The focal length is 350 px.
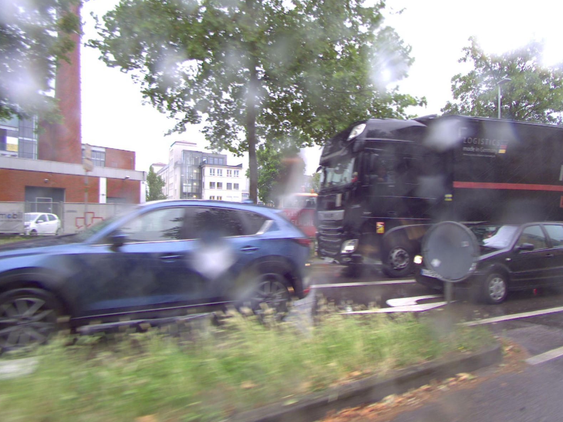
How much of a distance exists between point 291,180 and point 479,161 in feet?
96.2

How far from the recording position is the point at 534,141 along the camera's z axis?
9692 mm

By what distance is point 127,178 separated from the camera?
3117 cm

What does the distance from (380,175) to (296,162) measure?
31.0 m

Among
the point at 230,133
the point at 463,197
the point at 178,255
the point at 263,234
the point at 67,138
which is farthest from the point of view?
the point at 67,138

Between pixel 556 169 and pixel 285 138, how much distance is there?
11060 mm

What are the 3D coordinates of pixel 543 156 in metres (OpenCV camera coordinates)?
(7.37, -1.47, 9.74)

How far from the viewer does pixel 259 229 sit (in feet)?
15.2

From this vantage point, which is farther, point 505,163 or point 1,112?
point 1,112

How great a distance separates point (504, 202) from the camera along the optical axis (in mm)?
9489

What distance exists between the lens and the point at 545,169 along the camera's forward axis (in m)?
9.83

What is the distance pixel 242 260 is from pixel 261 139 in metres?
13.2

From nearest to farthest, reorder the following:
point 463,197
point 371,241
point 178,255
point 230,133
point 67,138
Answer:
point 178,255
point 371,241
point 463,197
point 230,133
point 67,138

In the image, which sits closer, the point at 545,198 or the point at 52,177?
the point at 545,198

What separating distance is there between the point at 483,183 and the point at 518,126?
6.49ft

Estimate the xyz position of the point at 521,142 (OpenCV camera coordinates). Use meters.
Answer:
(6.64, -1.83, 9.58)

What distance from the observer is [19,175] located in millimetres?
25342

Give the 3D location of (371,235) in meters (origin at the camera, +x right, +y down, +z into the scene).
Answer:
(2.14, 0.57, 8.28)

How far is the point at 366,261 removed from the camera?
321 inches

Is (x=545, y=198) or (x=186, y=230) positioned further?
(x=545, y=198)

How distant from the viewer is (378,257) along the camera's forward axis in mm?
8182

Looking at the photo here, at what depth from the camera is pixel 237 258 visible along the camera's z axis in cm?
451

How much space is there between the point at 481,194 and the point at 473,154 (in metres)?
1.00
